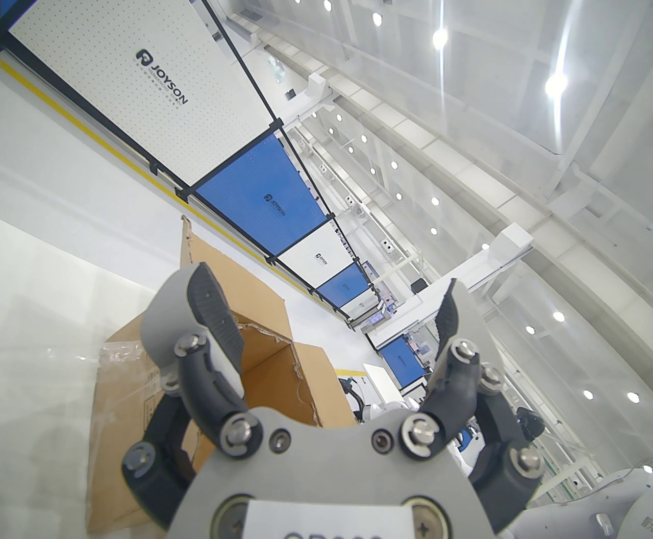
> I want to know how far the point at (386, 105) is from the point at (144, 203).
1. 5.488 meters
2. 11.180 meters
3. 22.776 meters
2
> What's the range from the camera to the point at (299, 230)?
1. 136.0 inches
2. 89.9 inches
1
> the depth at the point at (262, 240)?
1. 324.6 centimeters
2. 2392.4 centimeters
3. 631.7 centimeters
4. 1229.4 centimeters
1
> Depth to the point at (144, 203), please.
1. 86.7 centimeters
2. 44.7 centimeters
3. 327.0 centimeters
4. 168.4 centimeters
4
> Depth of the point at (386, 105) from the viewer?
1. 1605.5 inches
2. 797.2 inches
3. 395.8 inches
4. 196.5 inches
3
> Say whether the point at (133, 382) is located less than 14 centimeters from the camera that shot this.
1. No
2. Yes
1
